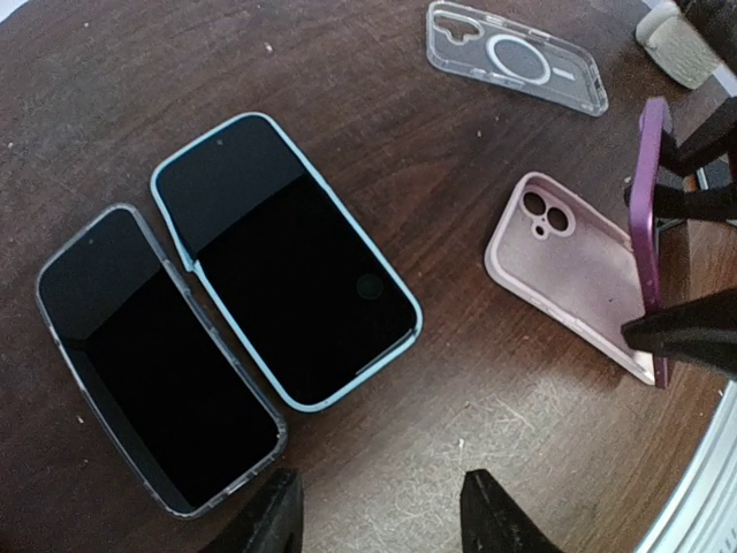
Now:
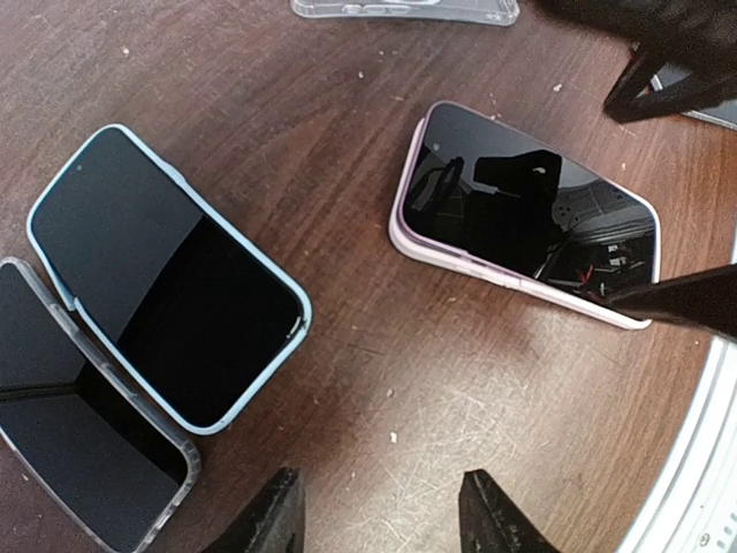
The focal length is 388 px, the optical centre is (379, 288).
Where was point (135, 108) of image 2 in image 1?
[276, 104]
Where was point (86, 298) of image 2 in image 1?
[206, 264]
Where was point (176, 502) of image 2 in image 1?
[255, 471]
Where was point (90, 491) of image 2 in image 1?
[162, 446]
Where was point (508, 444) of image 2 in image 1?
[546, 466]
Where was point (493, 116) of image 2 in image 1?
[577, 195]
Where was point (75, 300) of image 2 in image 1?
[196, 263]
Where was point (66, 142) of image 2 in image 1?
[199, 113]
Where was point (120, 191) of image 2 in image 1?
[260, 176]
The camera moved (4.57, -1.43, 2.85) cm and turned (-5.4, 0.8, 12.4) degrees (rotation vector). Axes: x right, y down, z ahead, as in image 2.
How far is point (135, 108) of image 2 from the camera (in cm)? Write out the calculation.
In image 1: (276, 104)
Lens distortion: too large to triangulate
Estimated depth ~ 16.9 cm
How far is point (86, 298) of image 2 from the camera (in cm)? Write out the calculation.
In image 1: (206, 264)
Lens distortion: too large to triangulate
Estimated depth ~ 14.0 cm
